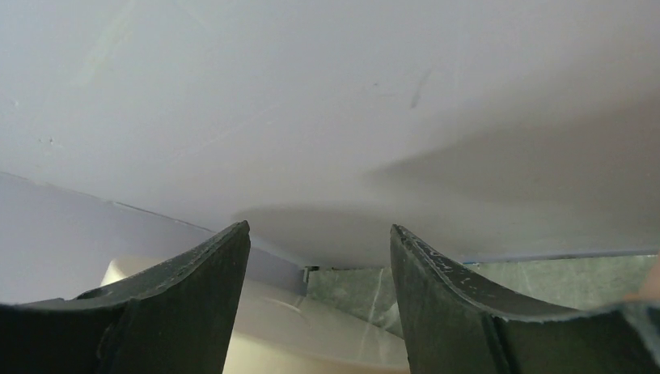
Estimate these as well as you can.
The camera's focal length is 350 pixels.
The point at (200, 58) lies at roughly 14 cm from the camera.
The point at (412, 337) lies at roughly 11 cm from the camera.
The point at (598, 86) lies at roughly 12 cm from the camera.
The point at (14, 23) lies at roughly 14 cm from the camera.
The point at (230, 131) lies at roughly 19 cm from the camera.
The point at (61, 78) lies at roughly 17 cm from the camera.
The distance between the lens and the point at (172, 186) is 28 cm.
